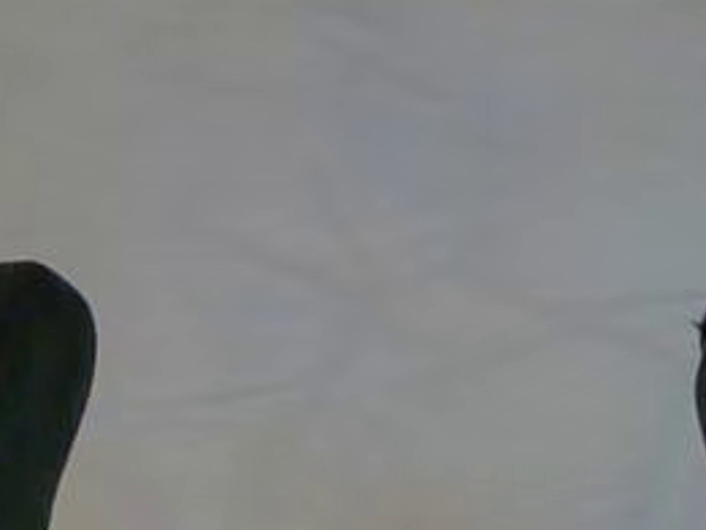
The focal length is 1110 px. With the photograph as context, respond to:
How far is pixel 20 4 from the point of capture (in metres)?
0.561

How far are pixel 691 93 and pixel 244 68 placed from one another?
0.194 meters

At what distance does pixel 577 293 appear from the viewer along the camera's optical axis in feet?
1.268

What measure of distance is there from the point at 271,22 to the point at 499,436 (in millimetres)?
266

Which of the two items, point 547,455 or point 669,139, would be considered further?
point 669,139

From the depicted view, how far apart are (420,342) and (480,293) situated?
31mm

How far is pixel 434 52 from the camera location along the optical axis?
50.1 cm

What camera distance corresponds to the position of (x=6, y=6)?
56.0cm

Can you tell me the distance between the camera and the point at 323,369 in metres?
0.364

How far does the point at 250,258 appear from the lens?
1.329 feet

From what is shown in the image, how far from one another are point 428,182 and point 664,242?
91 mm

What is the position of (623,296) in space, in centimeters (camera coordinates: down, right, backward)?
(1.2, 9.3, -38.5)

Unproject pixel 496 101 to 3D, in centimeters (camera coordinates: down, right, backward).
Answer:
(-6.8, 6.0, -47.2)

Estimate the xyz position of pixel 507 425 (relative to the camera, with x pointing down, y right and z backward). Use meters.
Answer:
(0.051, 0.048, -0.346)

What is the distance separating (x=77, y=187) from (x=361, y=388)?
6.18 inches

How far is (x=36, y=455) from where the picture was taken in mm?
87

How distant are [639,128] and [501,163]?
0.060 metres

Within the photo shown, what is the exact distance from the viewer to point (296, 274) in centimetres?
39.8

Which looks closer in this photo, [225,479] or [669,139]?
[225,479]

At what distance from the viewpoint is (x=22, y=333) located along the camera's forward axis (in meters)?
0.087
